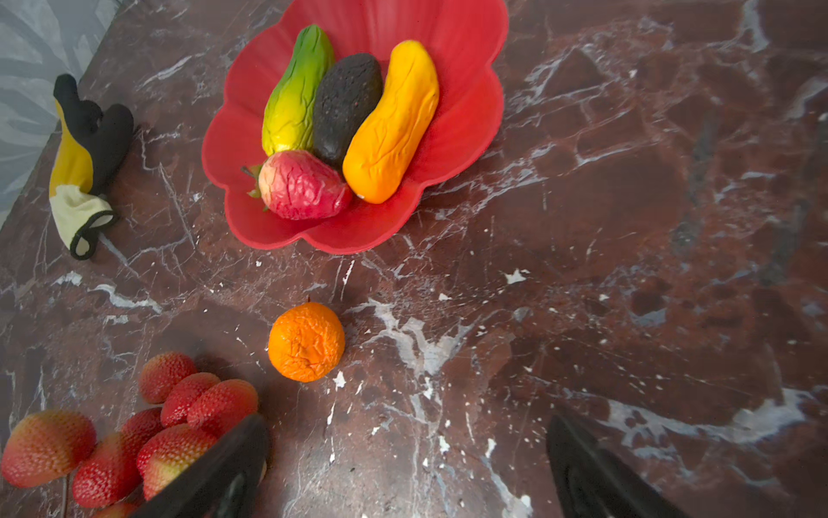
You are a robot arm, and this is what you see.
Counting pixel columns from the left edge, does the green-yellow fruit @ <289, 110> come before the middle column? Yes
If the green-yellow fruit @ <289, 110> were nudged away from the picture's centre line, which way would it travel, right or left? Left
